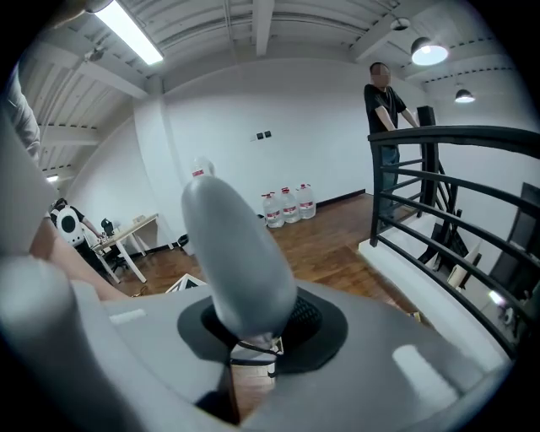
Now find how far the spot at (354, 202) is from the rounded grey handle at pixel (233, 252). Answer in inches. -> 98.2 in
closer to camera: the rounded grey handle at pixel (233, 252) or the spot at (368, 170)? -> the rounded grey handle at pixel (233, 252)
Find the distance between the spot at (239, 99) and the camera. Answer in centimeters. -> 150.3 cm
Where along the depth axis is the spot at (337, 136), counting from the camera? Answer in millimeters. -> 1795 mm
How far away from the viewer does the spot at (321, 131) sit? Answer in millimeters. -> 1757 mm
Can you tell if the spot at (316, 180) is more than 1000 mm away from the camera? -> yep
